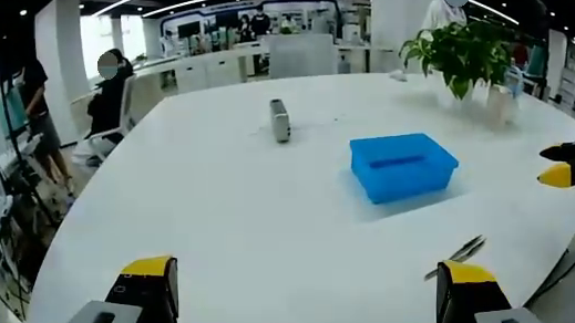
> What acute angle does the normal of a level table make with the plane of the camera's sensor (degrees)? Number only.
33
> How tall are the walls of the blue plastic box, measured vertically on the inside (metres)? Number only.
0.05
